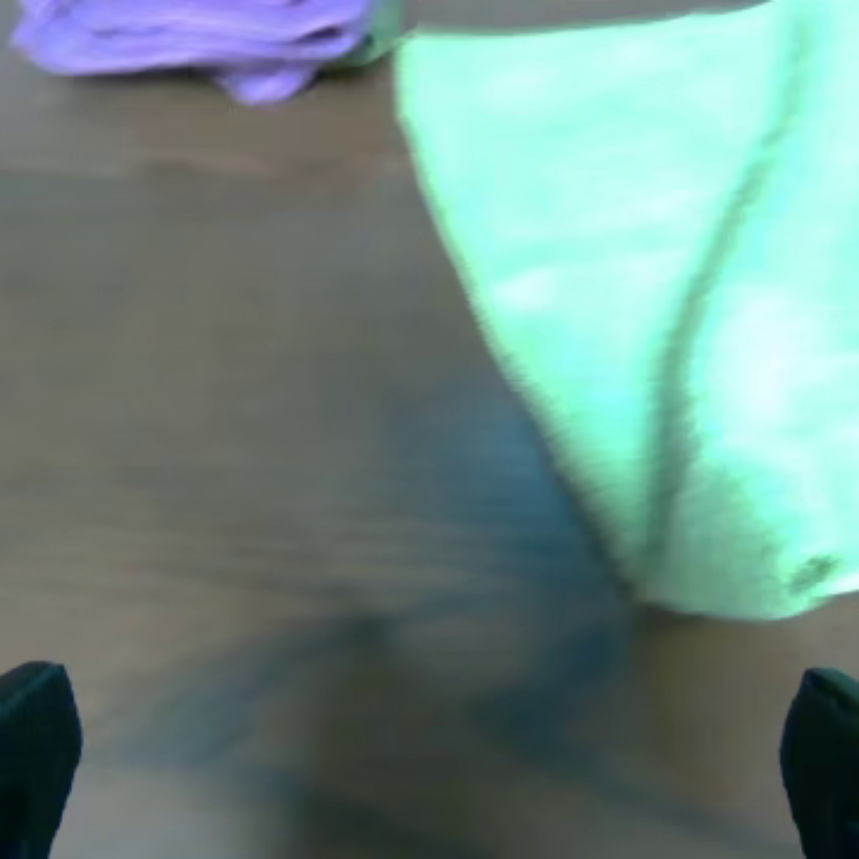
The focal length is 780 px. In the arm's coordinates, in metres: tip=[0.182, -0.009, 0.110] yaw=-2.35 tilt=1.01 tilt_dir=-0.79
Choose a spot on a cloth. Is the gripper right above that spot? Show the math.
Cloth: pixel (838, 368)
Spot straight below the gripper: (404, 808)
Error right in the picture ~ 0.148 m
Error up in the picture ~ 0.141 m
Picture right, in the arm's axes = (cos(yaw), sin(yaw)) = (cos(-2.35), sin(-2.35)) = (-0.703, -0.711)
Picture up, in the arm's axes = (-sin(yaw), cos(yaw)) = (0.711, -0.703)
Move = error right * picture right + error up * picture up = 0.148 * (-0.703, -0.711) + 0.141 * (0.711, -0.703) = (-0.004, -0.204) m
New position = tip + move = (0.182, -0.009) + (-0.004, -0.204) = (0.178, -0.213) m
Length of the move = sqrt((-0.004)**2 + (-0.204)**2) = 0.204 m
Lined up (within 0.02 m)? 0.204 >= 0.02, so no
